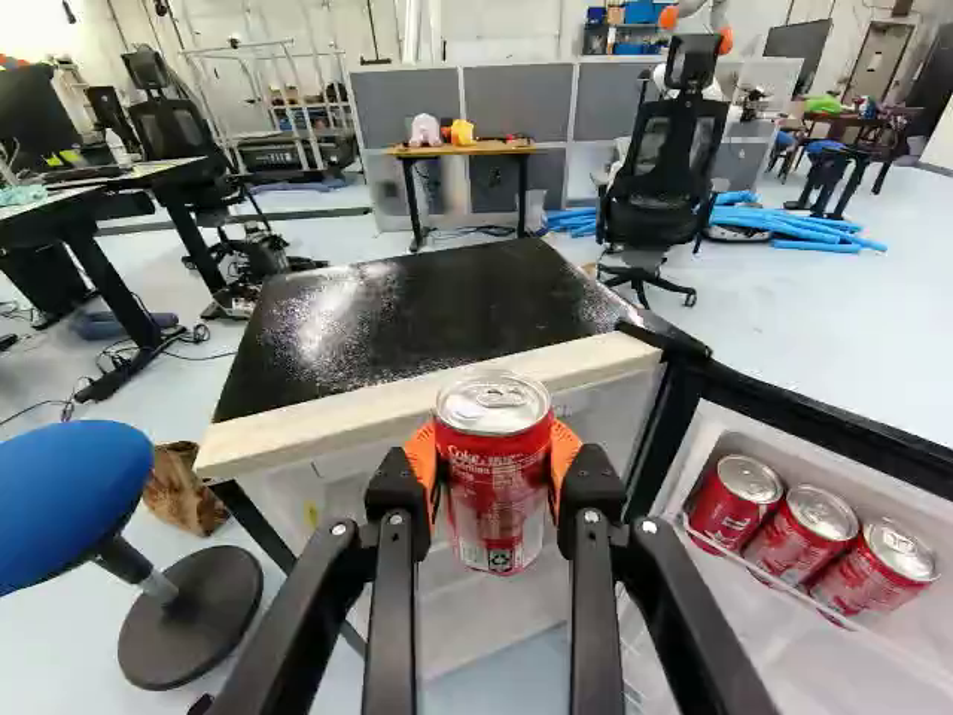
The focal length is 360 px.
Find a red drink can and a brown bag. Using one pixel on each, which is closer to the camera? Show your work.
Red drink can: at (511, 507), depth ≈ 17.9 cm
Brown bag: at (176, 498), depth ≈ 102.9 cm
Depths: 17.9 < 102.9
Closer to the camera: red drink can
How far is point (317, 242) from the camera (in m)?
3.14
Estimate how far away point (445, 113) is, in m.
2.74
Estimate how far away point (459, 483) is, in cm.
17.2
